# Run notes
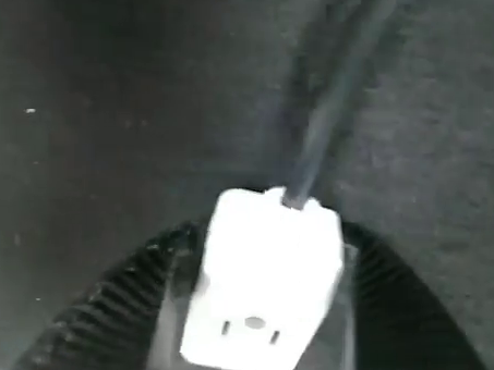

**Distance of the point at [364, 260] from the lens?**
11.0 centimetres

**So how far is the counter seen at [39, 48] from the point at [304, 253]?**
6.8 centimetres

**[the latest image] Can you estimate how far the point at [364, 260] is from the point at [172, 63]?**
5.9 centimetres

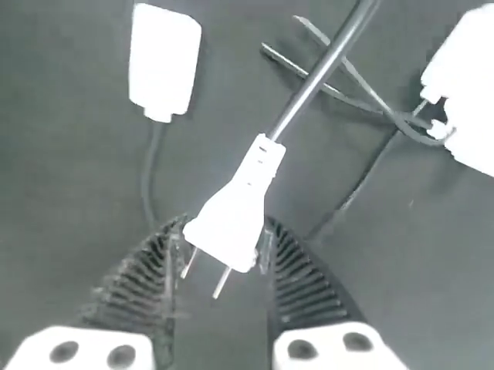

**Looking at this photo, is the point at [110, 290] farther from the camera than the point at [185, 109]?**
no

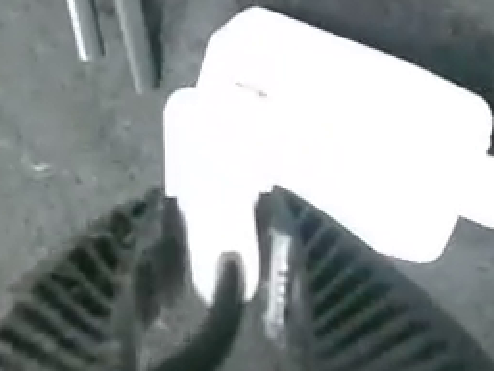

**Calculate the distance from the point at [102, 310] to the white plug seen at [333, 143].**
5.1 centimetres

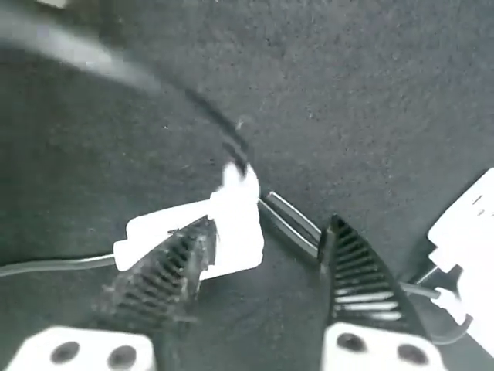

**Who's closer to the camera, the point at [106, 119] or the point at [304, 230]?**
the point at [106, 119]

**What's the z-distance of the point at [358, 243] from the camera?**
10.9 centimetres

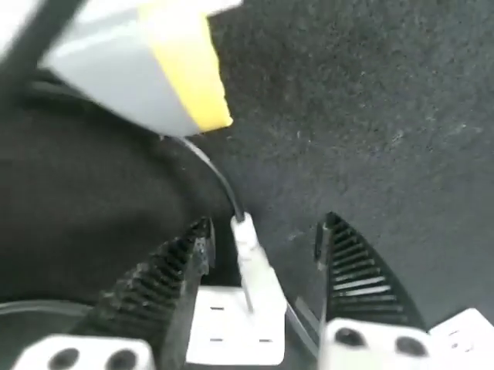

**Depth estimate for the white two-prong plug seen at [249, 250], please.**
13.5 centimetres

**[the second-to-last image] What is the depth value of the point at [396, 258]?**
18.7 centimetres

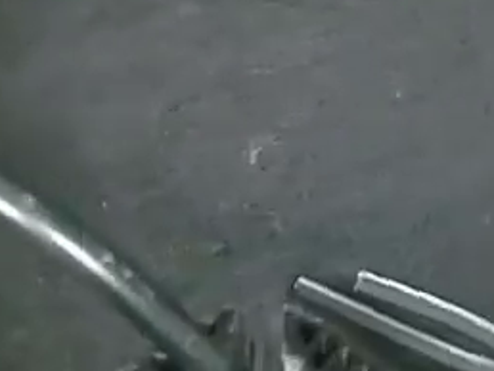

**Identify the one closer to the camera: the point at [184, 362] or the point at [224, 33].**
the point at [184, 362]

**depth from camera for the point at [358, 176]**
17.3 centimetres

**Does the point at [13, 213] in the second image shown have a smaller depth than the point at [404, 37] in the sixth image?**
no

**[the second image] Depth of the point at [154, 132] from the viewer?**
21.5 centimetres

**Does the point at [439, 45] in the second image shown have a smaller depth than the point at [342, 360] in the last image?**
no

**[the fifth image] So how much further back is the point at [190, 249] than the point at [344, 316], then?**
2.9 centimetres

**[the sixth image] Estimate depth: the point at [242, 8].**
16.5 centimetres

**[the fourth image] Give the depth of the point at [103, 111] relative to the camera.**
13.0 centimetres

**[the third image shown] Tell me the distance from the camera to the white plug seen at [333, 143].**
14.2 centimetres

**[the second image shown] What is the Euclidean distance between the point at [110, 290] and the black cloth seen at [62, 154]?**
14.7 centimetres

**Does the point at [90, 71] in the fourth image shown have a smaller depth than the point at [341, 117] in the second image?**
yes

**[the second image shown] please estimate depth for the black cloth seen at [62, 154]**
21.0 centimetres

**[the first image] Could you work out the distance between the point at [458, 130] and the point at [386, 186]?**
1.8 centimetres

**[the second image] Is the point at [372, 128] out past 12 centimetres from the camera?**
yes

